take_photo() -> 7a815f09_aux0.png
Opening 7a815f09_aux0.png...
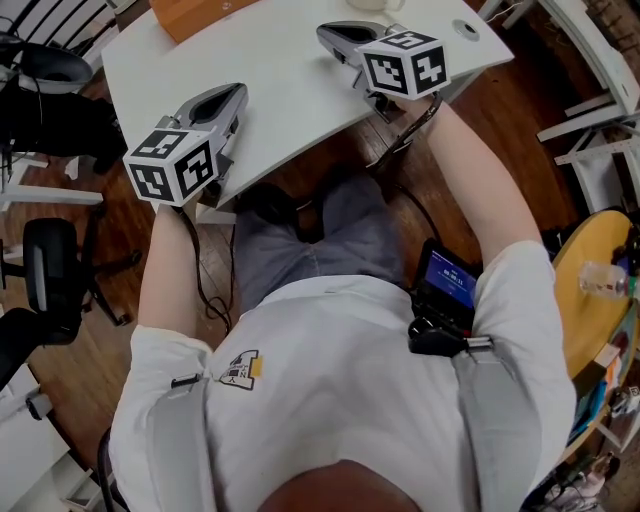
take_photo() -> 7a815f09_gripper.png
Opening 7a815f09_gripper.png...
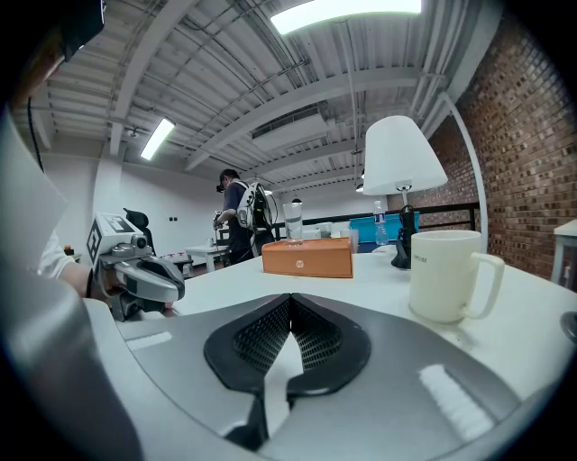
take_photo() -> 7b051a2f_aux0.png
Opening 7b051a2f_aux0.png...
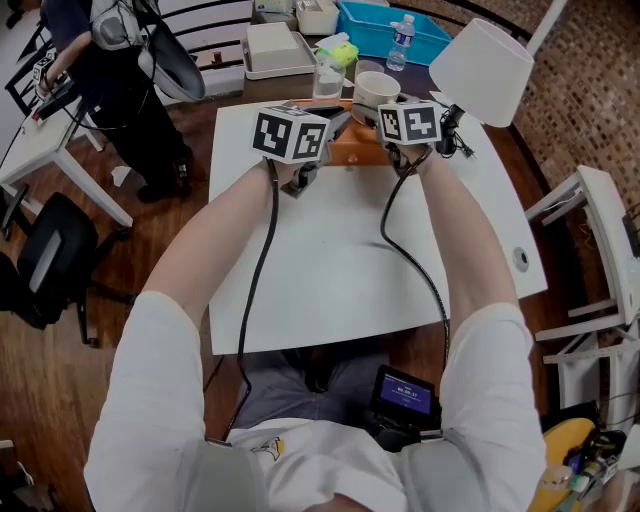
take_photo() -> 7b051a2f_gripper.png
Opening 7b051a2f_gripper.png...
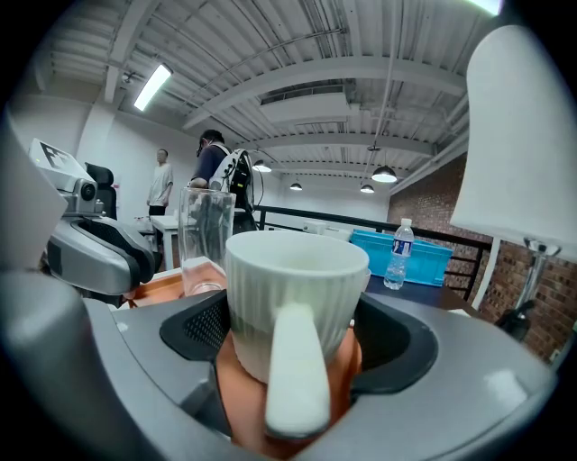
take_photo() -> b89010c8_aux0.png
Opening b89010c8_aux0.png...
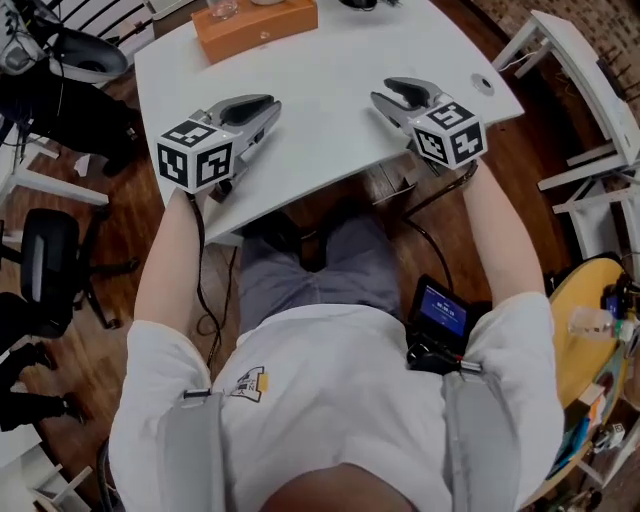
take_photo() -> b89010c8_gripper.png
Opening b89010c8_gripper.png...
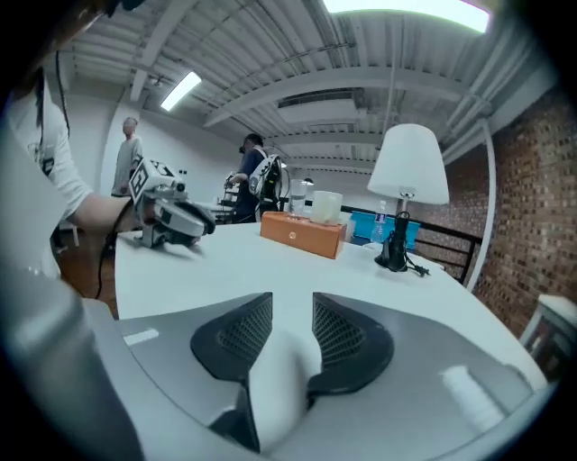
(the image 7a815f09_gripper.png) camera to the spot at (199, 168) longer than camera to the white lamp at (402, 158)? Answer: Yes.
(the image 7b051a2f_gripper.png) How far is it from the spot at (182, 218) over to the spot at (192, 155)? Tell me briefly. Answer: 417 centimetres or so.
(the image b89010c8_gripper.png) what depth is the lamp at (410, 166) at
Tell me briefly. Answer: 22 centimetres, roughly.
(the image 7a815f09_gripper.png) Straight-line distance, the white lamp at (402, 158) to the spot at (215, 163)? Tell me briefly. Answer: Approximately 433 centimetres.
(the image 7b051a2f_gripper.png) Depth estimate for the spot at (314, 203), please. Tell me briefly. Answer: About 498 centimetres.
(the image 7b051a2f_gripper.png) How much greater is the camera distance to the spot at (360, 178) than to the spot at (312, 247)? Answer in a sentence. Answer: The spot at (360, 178) is 437 centimetres farther back.
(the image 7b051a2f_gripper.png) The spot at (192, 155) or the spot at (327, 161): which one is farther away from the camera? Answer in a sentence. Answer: I think the spot at (327, 161).
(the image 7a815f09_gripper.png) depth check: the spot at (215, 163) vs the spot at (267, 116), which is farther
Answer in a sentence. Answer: The spot at (215, 163) sits farther back.
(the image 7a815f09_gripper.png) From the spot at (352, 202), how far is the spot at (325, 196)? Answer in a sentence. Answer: They're about 100 centimetres apart.
